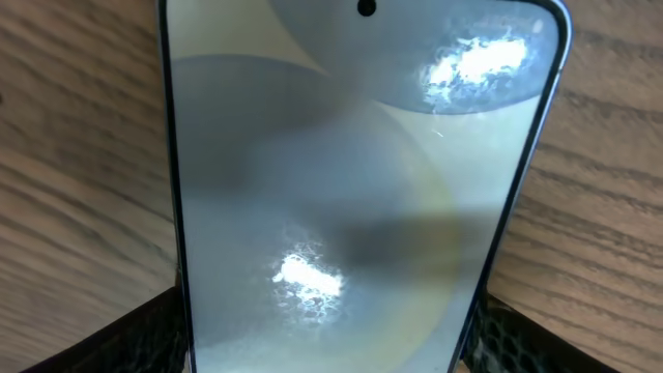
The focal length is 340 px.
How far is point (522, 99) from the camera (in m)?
0.070
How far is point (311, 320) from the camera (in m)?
0.091
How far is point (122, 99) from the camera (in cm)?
7.5
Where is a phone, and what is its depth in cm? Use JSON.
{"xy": [332, 187], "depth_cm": 7.7}
